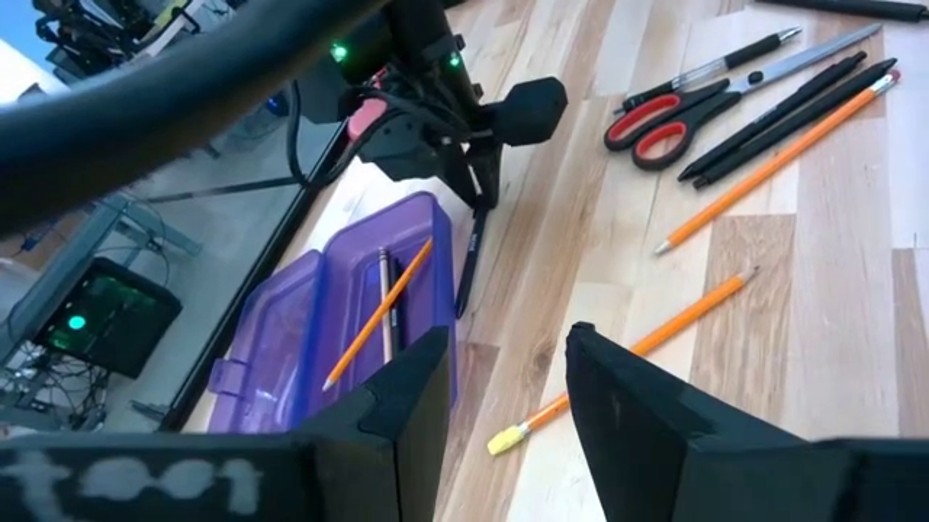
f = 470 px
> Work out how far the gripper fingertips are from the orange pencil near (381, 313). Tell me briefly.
About 32.5cm straight-line.
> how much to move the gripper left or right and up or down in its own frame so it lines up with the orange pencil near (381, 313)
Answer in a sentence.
Shift 8.9cm left and 12.9cm down.
